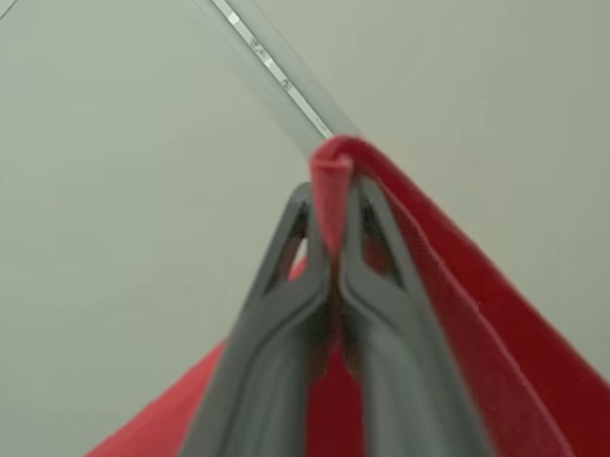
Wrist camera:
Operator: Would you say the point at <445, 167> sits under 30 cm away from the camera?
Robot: no
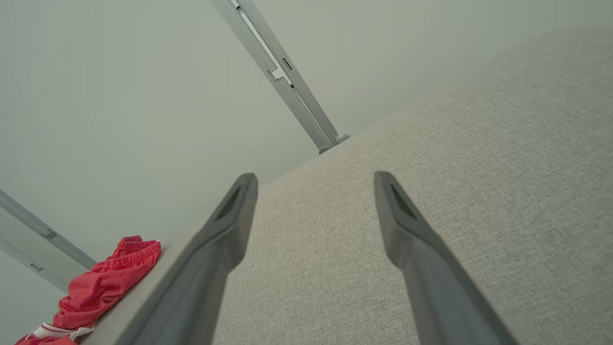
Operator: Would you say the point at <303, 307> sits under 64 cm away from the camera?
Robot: yes
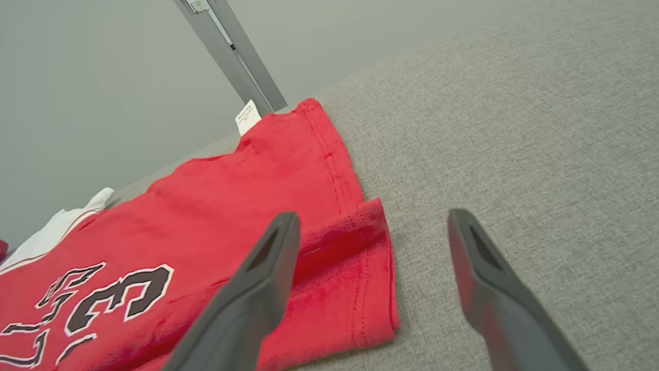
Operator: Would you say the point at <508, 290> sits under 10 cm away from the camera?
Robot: yes
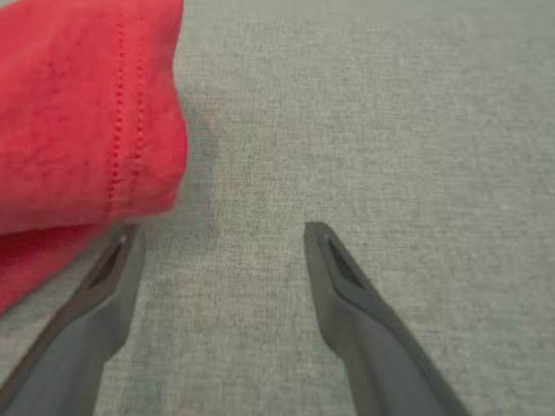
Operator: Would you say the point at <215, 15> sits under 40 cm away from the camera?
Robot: yes
